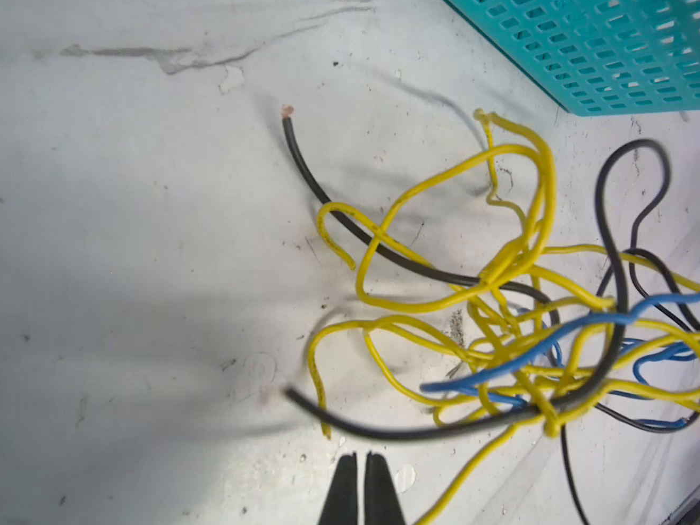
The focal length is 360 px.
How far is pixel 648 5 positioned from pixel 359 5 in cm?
11.5

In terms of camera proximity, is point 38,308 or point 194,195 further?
point 194,195

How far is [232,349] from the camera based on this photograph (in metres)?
0.12

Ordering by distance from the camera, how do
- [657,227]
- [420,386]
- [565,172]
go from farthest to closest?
[657,227]
[565,172]
[420,386]

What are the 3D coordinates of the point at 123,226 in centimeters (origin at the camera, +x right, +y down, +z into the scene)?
(-6.4, -0.9, 10.4)

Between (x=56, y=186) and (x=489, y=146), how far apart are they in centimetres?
18.7

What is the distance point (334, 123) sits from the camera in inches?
5.61

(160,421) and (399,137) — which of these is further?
(399,137)

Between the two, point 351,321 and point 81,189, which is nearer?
point 81,189

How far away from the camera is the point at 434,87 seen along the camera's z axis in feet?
0.57

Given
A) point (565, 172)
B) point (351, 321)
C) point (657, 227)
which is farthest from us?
point (657, 227)

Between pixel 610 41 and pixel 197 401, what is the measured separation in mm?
224

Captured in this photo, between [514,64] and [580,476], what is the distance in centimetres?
26.1

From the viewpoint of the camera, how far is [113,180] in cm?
10.3

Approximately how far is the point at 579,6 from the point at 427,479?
206 mm

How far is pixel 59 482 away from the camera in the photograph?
9.4 centimetres

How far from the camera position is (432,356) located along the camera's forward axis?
16.8cm

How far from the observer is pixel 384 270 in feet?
0.50

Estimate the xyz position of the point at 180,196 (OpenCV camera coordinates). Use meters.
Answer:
(-0.051, -0.019, 0.112)

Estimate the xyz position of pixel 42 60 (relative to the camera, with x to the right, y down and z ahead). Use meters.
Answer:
(-0.078, -0.048, 0.096)

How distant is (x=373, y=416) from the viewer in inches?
5.82

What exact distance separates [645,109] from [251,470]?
0.27 meters

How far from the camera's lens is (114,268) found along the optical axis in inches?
4.03
